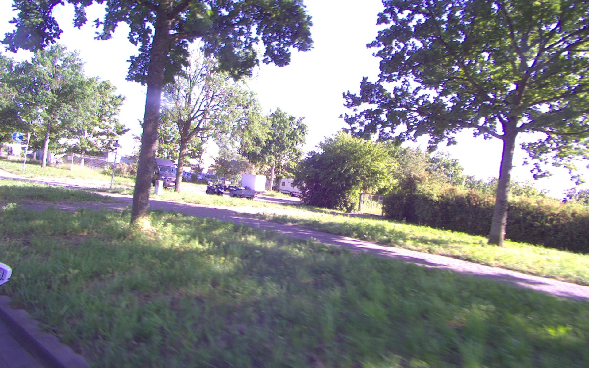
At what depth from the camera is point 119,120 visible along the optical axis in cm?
3465

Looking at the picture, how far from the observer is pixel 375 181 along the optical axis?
68.4 ft

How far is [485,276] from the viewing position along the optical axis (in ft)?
19.6

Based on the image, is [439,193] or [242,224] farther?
[439,193]

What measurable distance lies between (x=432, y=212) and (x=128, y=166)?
35.9 m

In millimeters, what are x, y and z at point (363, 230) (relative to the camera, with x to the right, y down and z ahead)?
(2272, 1231, 10122)

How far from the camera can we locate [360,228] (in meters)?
10.2

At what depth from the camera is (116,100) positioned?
3336 centimetres

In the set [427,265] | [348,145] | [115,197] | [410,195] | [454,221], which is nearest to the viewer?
[427,265]

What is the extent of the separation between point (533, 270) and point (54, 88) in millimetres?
32379

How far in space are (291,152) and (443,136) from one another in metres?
40.3

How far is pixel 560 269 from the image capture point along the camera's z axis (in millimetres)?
6898

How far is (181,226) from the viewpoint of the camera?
272 inches

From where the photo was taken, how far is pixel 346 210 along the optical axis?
22.1 m

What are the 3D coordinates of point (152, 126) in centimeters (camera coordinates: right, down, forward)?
(-279, -124, 588)

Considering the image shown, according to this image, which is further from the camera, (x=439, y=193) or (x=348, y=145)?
(x=348, y=145)

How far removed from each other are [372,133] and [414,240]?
4.62 meters

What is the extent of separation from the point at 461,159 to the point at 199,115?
5666cm

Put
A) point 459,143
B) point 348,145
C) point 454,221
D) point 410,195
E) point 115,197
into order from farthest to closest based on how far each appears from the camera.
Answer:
1. point 348,145
2. point 410,195
3. point 454,221
4. point 115,197
5. point 459,143

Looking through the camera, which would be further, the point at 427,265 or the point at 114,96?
the point at 114,96

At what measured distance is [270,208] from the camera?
52.5 feet

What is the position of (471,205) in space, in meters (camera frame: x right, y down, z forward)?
(9.23, 0.65, 15.90)

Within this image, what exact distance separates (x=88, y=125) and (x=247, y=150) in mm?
23921
